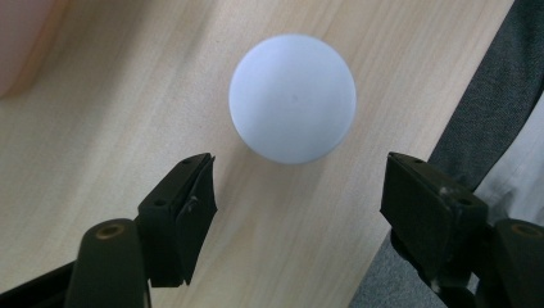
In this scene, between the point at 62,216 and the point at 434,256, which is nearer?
the point at 434,256

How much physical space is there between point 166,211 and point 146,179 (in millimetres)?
80

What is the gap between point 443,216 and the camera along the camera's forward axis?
0.069 m

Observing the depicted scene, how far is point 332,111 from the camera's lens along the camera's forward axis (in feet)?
0.287

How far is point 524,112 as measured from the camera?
20.3 centimetres

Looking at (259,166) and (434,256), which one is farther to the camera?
(259,166)

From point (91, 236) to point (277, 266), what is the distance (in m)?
0.106

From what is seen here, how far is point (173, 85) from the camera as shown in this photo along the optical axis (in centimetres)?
13.4

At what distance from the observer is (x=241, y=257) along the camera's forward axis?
14.7 centimetres

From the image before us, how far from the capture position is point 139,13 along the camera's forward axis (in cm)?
12.8

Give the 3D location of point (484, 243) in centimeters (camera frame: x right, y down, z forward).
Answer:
(5.1, 2.1, 6.6)

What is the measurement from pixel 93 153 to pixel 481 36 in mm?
208

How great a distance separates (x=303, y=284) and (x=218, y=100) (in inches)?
4.28

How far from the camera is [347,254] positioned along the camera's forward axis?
0.507 feet

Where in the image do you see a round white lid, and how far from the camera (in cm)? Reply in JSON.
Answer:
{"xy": [293, 98], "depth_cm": 8.6}

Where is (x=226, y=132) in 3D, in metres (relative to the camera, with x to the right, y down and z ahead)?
(-0.023, -0.011, 0.139)

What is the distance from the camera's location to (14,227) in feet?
0.435

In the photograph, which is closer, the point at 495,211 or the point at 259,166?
the point at 259,166
